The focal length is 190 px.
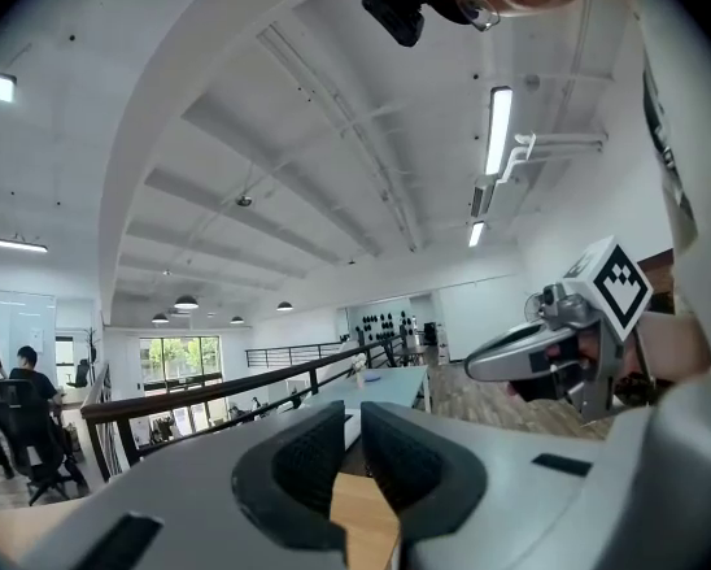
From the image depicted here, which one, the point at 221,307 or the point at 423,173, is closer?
the point at 423,173

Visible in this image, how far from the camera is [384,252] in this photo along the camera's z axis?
6.12m

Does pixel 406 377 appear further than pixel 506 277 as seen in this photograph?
No

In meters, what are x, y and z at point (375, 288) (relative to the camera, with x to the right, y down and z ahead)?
(0.622, 0.118, 6.026)

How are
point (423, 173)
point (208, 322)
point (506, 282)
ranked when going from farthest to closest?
point (208, 322) > point (506, 282) > point (423, 173)

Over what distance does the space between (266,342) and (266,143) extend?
6208 millimetres

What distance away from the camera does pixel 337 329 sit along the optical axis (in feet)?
19.58

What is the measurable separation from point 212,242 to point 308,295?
352.4 centimetres

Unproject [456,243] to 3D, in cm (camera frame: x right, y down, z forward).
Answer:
(290.9, -124.1, 534.0)

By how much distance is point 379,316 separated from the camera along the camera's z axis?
608.1cm

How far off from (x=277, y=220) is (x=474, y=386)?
16.559 feet

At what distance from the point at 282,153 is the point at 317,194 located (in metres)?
1.02

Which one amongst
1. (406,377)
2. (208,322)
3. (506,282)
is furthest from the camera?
(208,322)

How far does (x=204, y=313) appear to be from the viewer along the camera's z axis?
5.66m

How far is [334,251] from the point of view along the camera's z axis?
5954 mm

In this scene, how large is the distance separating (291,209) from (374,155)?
2.07 meters

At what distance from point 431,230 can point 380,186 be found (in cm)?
248.3

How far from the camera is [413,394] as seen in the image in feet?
4.09

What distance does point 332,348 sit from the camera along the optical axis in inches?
231.64

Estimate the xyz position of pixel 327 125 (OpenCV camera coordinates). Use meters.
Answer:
(-0.329, -1.987, 2.082)

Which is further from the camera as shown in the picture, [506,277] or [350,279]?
[350,279]

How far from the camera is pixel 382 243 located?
225.03 inches

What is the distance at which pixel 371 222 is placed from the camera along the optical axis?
4516 millimetres
